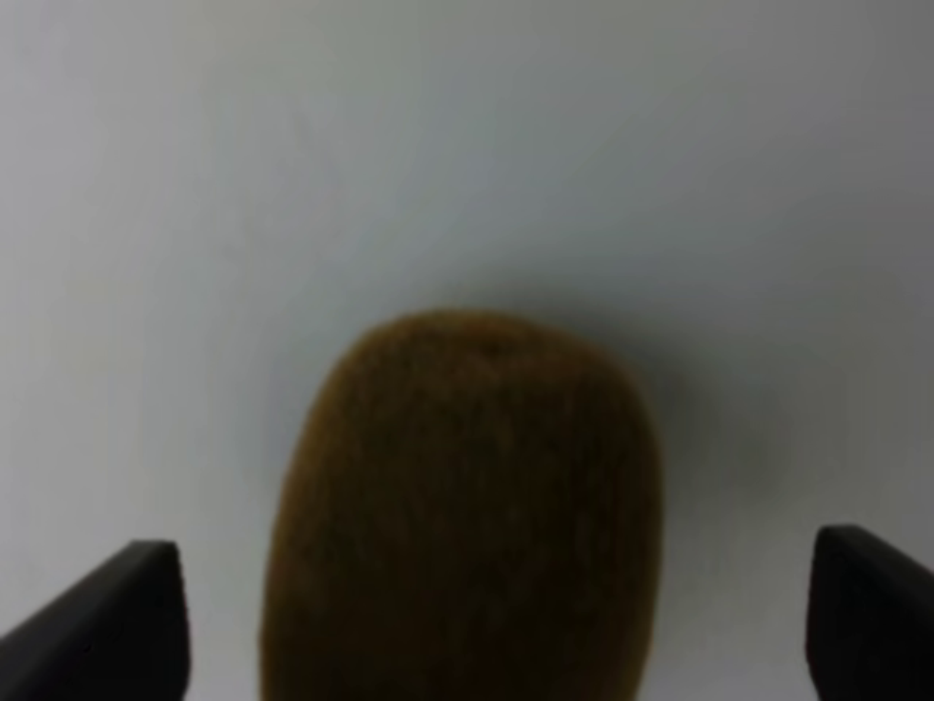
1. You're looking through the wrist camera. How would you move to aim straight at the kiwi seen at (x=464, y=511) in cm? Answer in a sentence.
Correction is 0 centimetres left and 1 centimetre up.
